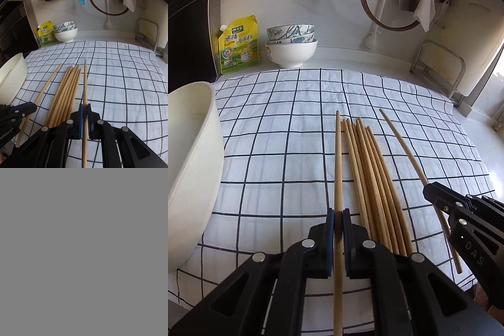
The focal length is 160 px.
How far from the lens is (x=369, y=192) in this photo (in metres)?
0.164

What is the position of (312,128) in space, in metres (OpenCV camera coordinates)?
(-0.032, -0.055, 0.216)

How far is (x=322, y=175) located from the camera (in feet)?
0.576

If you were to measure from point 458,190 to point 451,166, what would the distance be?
0.149ft

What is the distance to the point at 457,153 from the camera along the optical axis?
0.241 meters

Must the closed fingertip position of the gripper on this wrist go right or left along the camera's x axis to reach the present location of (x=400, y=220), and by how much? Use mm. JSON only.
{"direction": "right", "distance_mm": 66}

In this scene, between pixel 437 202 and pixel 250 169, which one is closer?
pixel 437 202

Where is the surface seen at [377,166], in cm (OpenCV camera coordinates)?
(5.0, -0.2, 18.7)

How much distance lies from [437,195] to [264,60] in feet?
1.710

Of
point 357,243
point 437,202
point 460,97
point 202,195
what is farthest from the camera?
point 460,97

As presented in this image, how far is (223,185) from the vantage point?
15.0 cm

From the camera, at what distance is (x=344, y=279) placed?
0.116m

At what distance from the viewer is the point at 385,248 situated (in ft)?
0.236

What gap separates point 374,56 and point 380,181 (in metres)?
0.472

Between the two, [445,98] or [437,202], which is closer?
[437,202]

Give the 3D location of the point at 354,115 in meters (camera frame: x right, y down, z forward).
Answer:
(0.030, -0.084, 0.246)

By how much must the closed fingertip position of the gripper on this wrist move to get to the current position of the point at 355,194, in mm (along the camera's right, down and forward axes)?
(20, -11, 38)

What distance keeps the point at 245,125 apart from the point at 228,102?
0.330 feet

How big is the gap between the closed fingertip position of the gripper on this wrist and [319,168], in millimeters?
68

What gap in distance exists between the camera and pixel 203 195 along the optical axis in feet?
0.332

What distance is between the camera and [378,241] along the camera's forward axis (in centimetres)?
13.4

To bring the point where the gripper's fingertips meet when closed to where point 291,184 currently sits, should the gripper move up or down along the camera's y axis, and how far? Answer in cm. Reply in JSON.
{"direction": "up", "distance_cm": 2.2}

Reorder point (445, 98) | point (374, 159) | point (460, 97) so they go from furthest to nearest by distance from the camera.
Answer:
point (460, 97) > point (445, 98) > point (374, 159)

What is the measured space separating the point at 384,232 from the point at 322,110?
198 millimetres

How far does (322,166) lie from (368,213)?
0.075 m

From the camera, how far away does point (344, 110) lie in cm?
24.9

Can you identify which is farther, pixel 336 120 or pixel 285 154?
pixel 336 120
